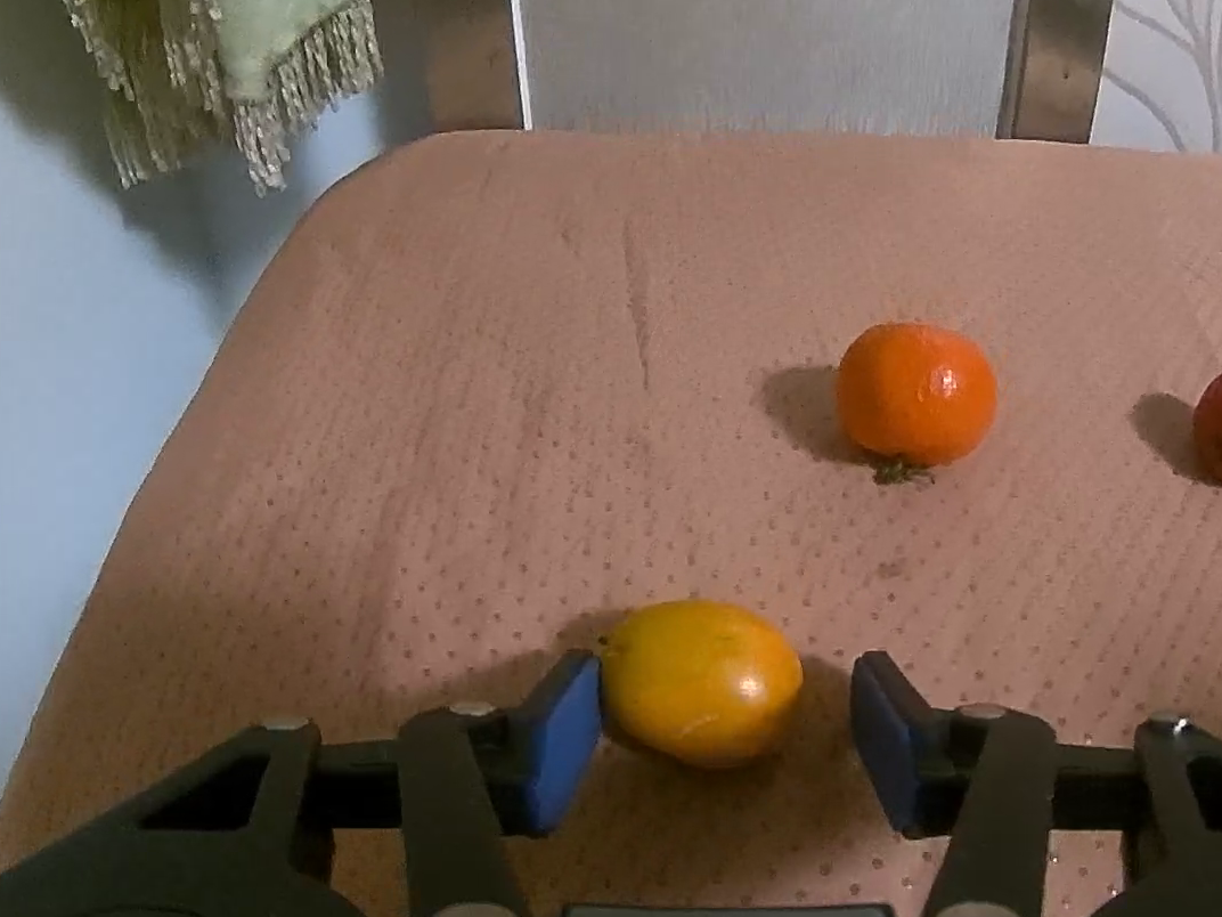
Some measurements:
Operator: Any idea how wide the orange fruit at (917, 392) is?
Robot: roughly 42 mm
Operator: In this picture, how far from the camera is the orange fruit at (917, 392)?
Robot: It's roughly 205 mm from the lens.
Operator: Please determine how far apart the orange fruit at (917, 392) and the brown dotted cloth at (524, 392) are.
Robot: They're about 117 mm apart.
